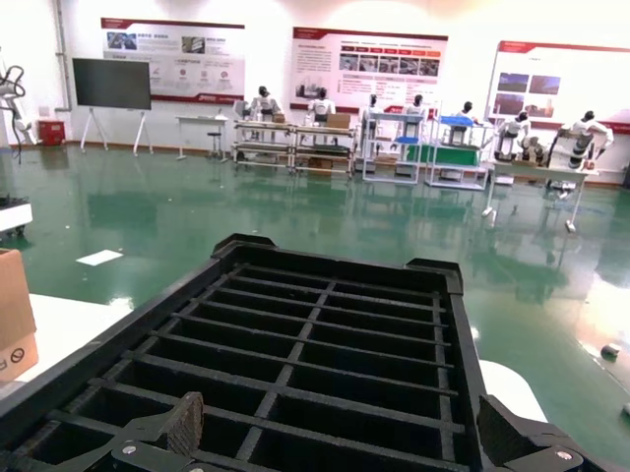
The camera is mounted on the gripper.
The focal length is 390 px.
Q: 0.29 m of clearance, enough for the dark display screen?
A: no
Q: Camera distance of the dark display screen?
A: 6.15 m
Q: The length of the dark display screen is what?
A: 1.24 m
